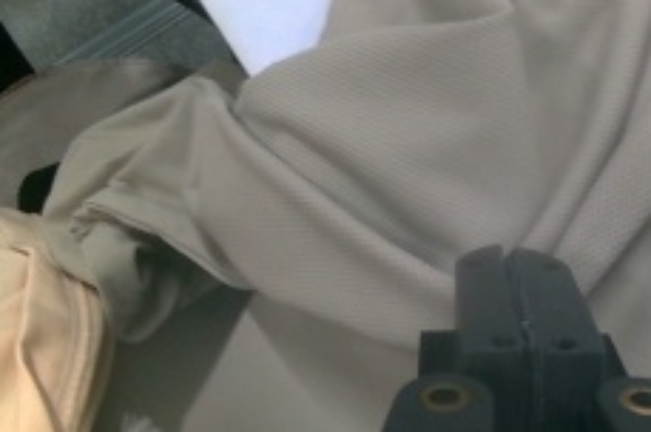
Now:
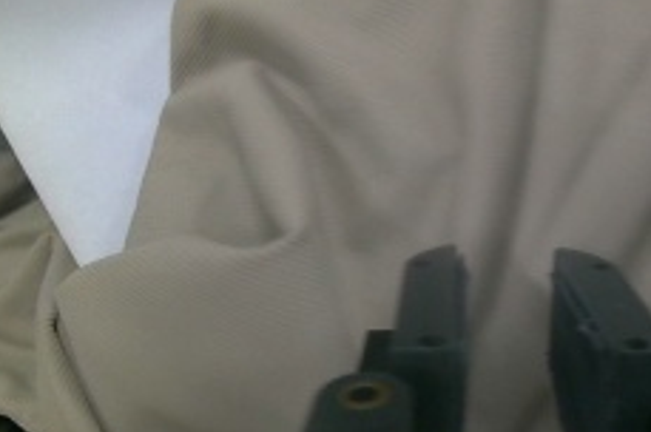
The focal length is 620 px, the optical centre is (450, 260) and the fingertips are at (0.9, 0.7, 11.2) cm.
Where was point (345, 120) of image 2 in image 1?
out of view
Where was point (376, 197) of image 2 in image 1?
[543, 22]
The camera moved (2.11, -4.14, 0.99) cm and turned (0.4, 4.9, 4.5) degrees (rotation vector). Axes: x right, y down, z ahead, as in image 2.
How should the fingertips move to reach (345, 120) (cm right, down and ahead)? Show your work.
Same point in image 1: out of view, so can't triangulate
Depth ≈ 14.1 cm
Right of the camera = (x - centre x) · depth / focal length = (345 - 450) · 14.1 / 620 = -2.4 cm
Down from the camera = (y - centre y) · depth / focal length = (120 - 260) · 14.1 / 620 = -3.2 cm
Offset = (right, down, depth) - fingertips = (-2.4, -3.2, 14.1) - (0.9, 0.7, 11.2) = (-3.3, -3.9, 2.9) cm
If I closed now, would that point be between the fingertips? no
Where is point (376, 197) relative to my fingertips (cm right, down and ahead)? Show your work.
Same point in image 1: (543, 22)
Lens distortion: small
Corrected for the turn = (543, 22) rotated by (-0.4, -4.9, -4.5) degrees = (471, 24)
Parallax in y = 24 - 197 = -173 px
Pixels from centre = 24 - 260 = -236 px
Depth = (focal length · move down - pixels from centre · move ahead) / parallax = (620 · (-4.14) - (-236) · 0.99) / (-173) = (-2566.8 - (-233.64)) / (-173) = -2333.16 / (-173) = 13.5 cm
Right of the camera = (x - centre x) · depth / focal length = (376 - 450) · 13.5 / 620 = -1.6 cm
Down from the camera = (y - centre y) · depth / focal length = (197 - 260) · 13.5 / 620 = -1.4 cm
Offset = (right, down, depth) - fingertips = (-1.6, -1.4, 13.5) - (0.9, 0.7, 11.2) = (-2.5, -2.1, 2.3) cm
If I closed now, would that point be between the fingertips? no
